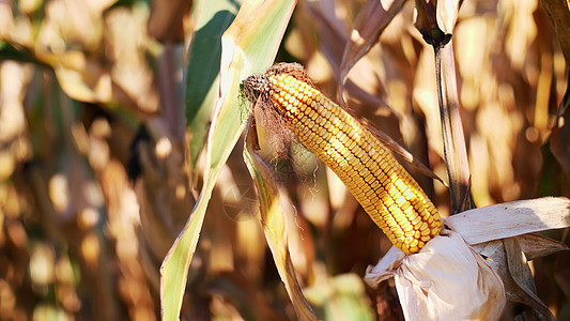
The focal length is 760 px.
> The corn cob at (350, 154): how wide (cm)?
3.9 cm
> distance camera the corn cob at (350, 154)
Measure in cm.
54.8 cm
